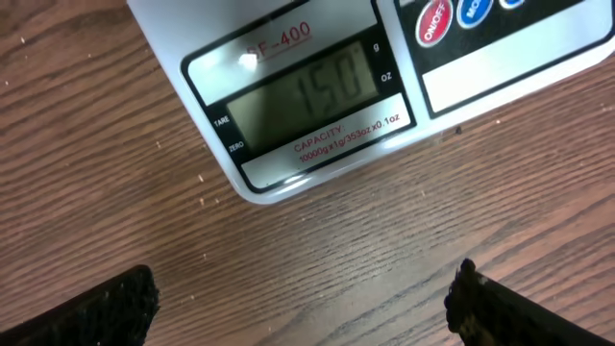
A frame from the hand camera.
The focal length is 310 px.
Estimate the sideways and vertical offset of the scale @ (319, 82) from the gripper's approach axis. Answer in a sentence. Aligning the claw with the scale @ (319, 82) in the gripper's frame takes 0.4 cm right and 5.3 cm up.
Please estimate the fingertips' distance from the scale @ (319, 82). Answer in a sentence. Measured from the fingertips, the scale is 6.8 cm away.
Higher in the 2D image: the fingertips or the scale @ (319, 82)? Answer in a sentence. In the 2D image, the scale @ (319, 82) appears higher than the fingertips.
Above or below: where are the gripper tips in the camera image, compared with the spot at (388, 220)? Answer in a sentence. In the camera image, the gripper tips are below the spot at (388, 220).
